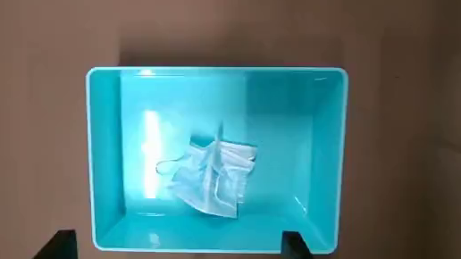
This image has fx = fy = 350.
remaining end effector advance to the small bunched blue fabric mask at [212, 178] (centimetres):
32.7
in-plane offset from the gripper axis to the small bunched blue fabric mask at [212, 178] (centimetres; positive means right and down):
(+2.0, +6.7)
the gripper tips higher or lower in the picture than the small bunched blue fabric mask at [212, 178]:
lower
